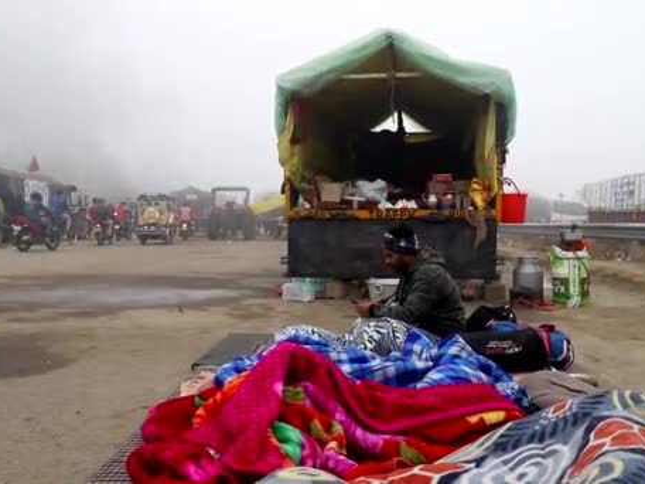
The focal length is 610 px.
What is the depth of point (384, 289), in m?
6.826
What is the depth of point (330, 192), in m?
7.531
